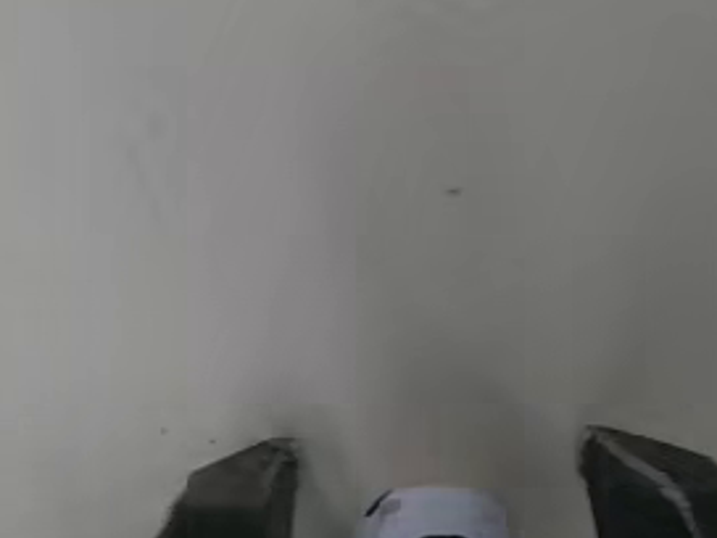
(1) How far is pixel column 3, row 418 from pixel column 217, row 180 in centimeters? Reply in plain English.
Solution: It comes to 3.3 cm.
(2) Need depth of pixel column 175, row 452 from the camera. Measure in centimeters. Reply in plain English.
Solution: 10.4 cm from the camera.
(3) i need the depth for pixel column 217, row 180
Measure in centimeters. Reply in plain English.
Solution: 10.0 cm, roughly.
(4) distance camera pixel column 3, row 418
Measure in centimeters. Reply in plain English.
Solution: Around 10.3 cm.
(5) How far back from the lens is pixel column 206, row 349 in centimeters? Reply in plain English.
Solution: Roughly 10.2 cm.
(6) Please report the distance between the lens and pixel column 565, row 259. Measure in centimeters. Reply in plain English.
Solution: Looks like 10.2 cm.
